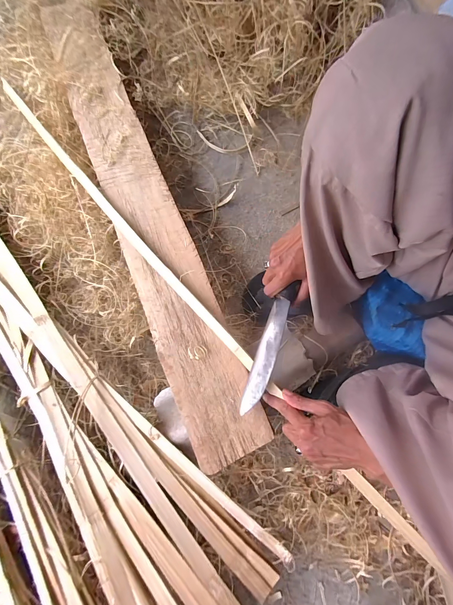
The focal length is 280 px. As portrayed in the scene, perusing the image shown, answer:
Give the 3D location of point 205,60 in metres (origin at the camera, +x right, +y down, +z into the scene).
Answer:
(-0.041, -0.577, 0.650)

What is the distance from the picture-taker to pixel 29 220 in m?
0.635

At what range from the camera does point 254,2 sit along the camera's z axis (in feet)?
1.808

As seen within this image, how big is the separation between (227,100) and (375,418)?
2.379 feet

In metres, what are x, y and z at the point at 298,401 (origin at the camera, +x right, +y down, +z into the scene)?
(0.113, 0.145, 0.416)

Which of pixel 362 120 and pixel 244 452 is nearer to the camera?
pixel 362 120

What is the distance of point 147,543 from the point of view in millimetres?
488

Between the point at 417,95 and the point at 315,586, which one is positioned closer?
the point at 417,95

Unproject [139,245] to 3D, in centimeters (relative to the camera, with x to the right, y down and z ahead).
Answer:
(-15.4, -11.1, 54.2)

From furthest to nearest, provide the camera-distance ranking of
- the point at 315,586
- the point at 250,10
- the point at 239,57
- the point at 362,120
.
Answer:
1. the point at 239,57
2. the point at 250,10
3. the point at 315,586
4. the point at 362,120

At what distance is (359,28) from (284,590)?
3.821 ft

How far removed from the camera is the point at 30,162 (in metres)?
0.637

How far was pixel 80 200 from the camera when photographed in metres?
0.620

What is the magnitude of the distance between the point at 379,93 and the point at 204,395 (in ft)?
1.435

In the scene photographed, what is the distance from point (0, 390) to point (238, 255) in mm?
558

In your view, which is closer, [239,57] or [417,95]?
[417,95]

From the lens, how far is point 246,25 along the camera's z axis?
0.593m

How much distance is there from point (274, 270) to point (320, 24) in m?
0.632

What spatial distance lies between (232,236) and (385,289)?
345 millimetres

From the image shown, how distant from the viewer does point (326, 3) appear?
1.870 feet

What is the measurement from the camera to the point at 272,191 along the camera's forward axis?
2.120ft

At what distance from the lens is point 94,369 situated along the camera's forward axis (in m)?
0.546

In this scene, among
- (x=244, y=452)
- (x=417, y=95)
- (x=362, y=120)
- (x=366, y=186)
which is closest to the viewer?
(x=417, y=95)
